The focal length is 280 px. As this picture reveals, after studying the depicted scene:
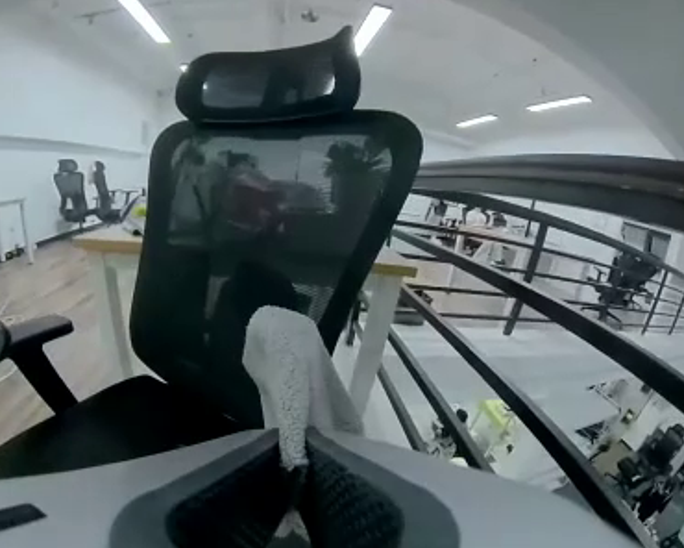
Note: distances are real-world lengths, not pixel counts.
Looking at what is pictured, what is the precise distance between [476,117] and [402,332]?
16.727 ft

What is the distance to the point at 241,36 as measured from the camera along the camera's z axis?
10.040 ft

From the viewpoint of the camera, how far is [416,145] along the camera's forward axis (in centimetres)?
34.0

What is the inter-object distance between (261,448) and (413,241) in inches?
34.37

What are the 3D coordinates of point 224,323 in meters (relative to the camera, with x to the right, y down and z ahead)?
(-0.190, 0.079, 0.420)

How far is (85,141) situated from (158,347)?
15.735 feet

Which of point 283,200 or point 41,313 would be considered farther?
point 41,313

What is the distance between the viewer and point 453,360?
1.591m

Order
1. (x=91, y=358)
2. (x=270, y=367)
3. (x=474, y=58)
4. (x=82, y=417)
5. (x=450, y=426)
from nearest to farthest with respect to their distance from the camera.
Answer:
1. (x=270, y=367)
2. (x=82, y=417)
3. (x=450, y=426)
4. (x=91, y=358)
5. (x=474, y=58)

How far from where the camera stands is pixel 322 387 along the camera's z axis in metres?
0.115

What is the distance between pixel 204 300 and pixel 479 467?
63.0 centimetres

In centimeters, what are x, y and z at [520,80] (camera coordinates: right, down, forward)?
(263.8, -276.8, 334.9)

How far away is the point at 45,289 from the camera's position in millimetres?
1536

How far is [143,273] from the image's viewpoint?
46.7 cm

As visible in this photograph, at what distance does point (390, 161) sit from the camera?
35.1 centimetres

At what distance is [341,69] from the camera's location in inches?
13.38

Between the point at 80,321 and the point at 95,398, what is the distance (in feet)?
4.908

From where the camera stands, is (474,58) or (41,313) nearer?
(41,313)

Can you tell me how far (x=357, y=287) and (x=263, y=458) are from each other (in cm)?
29.1

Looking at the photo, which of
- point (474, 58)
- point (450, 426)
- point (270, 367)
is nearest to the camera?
point (270, 367)

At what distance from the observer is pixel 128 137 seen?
399.8 cm

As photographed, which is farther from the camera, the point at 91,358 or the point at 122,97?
the point at 122,97

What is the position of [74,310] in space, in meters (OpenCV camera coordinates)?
(-1.856, 0.230, 1.409)
